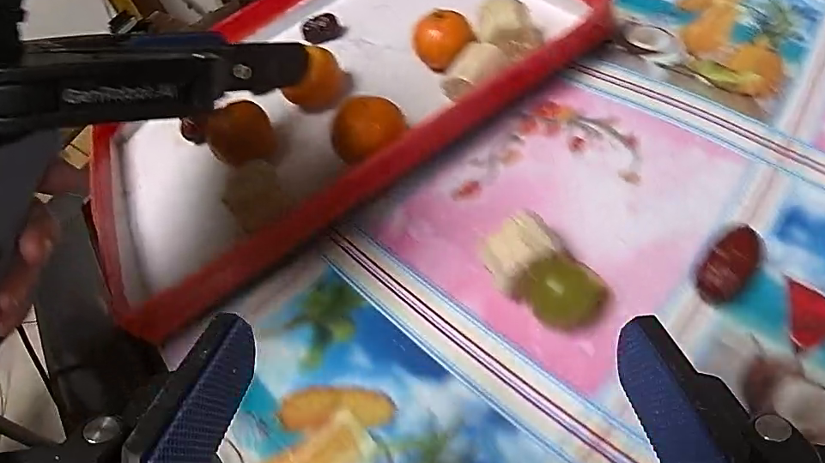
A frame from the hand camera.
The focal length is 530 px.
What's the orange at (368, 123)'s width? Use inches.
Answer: 1.4 in wide.
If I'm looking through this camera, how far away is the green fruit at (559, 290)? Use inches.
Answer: The camera is 6.7 in from the green fruit at (559, 290).
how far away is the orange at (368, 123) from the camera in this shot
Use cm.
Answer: About 23.9 cm.
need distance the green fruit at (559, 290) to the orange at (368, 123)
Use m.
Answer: approx 0.117 m
